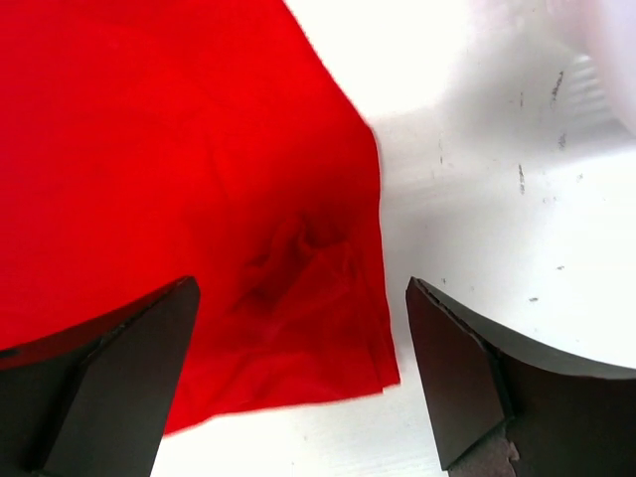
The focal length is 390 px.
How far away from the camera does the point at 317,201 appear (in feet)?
0.67

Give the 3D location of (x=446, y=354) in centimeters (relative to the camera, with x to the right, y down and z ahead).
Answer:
(3.5, 3.0, 10.5)

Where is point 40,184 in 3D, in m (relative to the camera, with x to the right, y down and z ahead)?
(-0.149, -0.032, 0.207)

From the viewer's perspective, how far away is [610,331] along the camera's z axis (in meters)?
0.22

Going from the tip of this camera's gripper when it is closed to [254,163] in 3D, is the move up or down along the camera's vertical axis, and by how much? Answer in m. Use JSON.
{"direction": "up", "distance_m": 0.058}

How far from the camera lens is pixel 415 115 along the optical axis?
7.38 inches

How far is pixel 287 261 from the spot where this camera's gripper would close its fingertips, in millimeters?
65

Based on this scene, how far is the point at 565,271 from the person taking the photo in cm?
20.9

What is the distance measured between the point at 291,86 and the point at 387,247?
0.10 metres

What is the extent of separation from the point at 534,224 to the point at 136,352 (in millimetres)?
193

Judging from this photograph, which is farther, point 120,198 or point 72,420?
point 120,198

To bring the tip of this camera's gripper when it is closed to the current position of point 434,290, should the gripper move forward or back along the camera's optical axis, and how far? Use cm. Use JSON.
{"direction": "back", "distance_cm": 2.2}

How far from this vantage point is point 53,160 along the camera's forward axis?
0.663 feet

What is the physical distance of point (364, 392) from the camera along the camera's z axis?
23.9cm

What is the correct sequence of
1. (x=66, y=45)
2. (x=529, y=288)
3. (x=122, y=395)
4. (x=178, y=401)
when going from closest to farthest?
(x=122, y=395)
(x=66, y=45)
(x=529, y=288)
(x=178, y=401)

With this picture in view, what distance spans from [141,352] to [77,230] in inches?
5.73

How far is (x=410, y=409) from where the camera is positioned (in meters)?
0.24

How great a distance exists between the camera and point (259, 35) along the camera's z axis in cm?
17.8

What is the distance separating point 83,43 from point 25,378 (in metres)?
0.18

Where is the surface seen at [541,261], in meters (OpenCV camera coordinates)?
(0.120, 0.009, 0.208)

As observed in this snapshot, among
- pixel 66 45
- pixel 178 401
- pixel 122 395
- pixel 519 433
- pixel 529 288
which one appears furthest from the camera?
pixel 178 401

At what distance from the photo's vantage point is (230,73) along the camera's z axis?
18.4cm

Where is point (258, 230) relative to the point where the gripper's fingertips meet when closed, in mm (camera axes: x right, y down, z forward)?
(-26, -24, 60)

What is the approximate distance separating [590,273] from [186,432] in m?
0.27

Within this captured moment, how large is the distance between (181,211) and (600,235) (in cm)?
22.2

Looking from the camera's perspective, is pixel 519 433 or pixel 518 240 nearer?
pixel 519 433

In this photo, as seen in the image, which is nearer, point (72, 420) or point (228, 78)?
point (72, 420)
